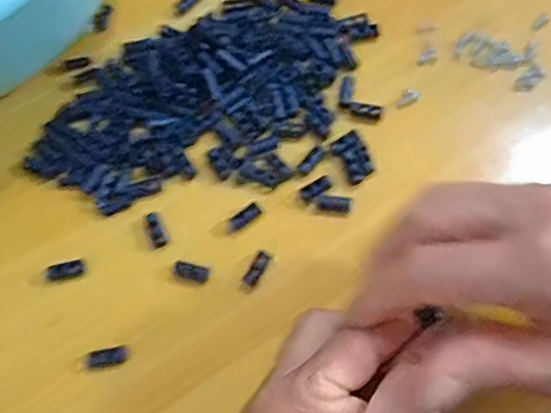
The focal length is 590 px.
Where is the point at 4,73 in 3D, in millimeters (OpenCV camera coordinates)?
(-157, -78, 358)

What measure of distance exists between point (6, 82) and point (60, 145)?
0.06 metres

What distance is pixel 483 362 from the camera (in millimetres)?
203

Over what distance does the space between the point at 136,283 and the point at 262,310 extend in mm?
66

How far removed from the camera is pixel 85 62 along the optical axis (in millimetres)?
361

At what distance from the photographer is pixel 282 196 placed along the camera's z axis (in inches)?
12.32

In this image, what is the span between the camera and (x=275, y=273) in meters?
0.30

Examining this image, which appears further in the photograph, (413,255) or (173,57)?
(173,57)

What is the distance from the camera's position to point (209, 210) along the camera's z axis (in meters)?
0.32

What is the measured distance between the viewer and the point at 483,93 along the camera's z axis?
12.77 inches

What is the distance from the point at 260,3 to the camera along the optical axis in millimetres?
360

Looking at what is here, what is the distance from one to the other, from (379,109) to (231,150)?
8.6 cm

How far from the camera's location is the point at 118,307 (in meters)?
0.30

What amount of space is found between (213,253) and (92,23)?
0.17 meters

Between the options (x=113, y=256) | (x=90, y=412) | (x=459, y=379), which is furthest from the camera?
(x=113, y=256)

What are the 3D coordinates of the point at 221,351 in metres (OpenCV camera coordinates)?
(-0.026, 0.071, 0.294)

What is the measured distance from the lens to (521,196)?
0.656 feet

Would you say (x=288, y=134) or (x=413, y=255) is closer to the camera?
(x=413, y=255)

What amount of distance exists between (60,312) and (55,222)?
0.161 ft

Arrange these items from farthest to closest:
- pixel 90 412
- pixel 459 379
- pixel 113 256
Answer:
pixel 113 256, pixel 90 412, pixel 459 379

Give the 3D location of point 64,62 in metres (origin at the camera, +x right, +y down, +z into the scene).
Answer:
(-0.126, -0.086, 0.364)

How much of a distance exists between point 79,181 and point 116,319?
80mm

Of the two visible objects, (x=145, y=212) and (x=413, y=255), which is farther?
(x=145, y=212)
